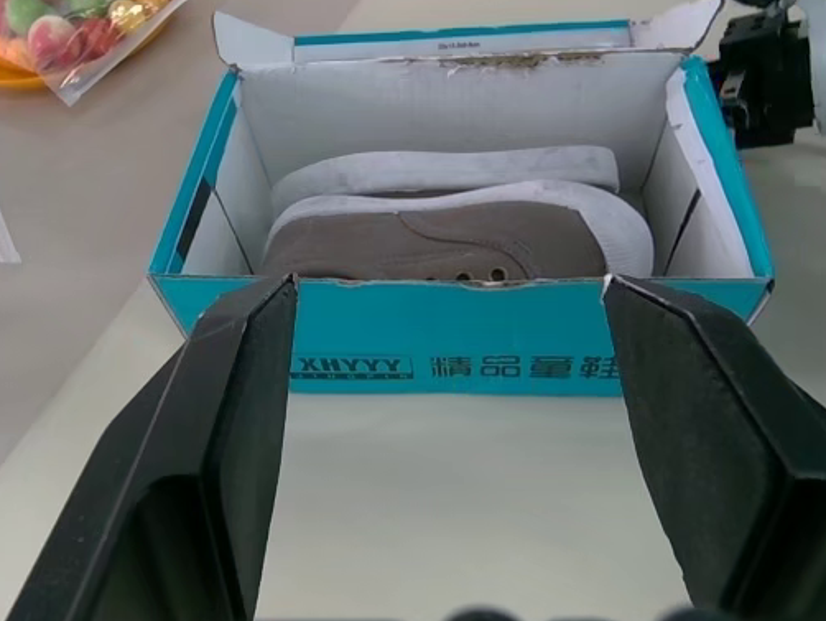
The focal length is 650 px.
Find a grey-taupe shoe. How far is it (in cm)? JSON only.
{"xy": [537, 228], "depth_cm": 26.0}
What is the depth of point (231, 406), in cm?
6.4
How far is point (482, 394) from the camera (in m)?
0.280
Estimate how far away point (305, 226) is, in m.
0.280
